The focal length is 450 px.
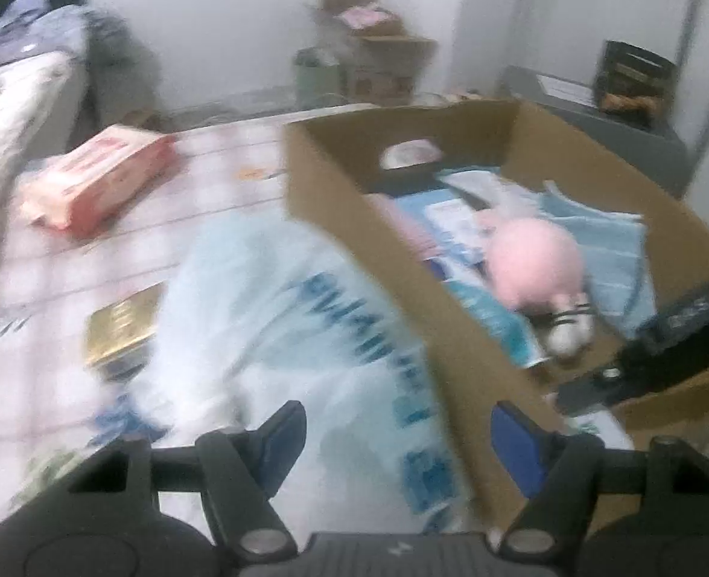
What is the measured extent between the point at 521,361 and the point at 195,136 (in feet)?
1.729

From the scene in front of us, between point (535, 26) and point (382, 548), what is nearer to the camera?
point (382, 548)

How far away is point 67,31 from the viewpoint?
3.311 feet

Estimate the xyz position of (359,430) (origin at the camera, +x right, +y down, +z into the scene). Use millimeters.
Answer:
(1, 61, 186)

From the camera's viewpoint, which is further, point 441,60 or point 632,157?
point 441,60

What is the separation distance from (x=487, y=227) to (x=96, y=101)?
1882mm

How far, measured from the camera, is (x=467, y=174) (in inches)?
17.99

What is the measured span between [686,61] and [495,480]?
141.0cm

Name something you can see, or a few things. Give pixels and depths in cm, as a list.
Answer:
- gold box (123,328): 30.2 cm
- large pale blue plastic pack (304,328): 21.7 cm
- plush (536,261): 33.9 cm
- checked bedspread (213,183): 50.6 cm

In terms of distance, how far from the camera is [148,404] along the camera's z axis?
0.790ft

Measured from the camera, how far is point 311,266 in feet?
0.803

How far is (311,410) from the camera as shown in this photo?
0.602 ft

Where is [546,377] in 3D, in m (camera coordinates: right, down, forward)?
(0.147, 0.069, 0.320)

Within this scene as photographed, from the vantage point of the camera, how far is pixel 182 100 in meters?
1.782

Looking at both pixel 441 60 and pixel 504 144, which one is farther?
pixel 441 60

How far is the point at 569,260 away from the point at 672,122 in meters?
1.194

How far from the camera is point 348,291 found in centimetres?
23.4

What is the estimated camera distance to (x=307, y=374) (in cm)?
19.4
